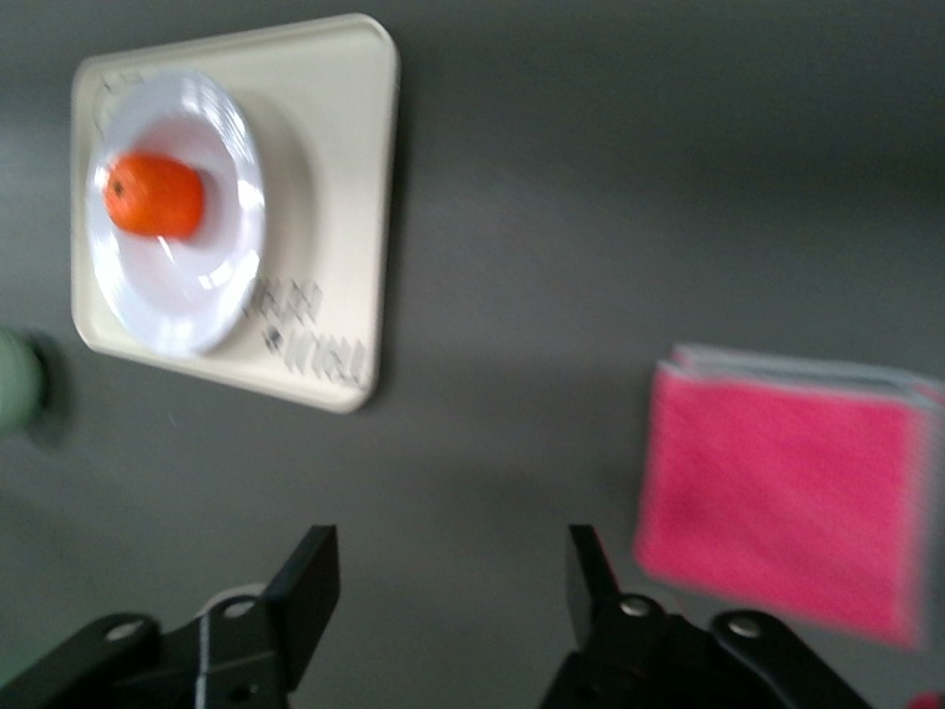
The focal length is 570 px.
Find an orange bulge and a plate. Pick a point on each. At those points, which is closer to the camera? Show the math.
Orange bulge: at (152, 192), depth ≈ 43.0 cm
Plate: at (179, 294), depth ≈ 49.8 cm
Depths: 43.0 < 49.8
Closer: orange bulge
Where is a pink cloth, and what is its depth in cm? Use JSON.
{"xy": [783, 501], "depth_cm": 26.6}
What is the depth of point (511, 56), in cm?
33.8
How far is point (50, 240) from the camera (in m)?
0.602
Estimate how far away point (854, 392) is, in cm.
25.3
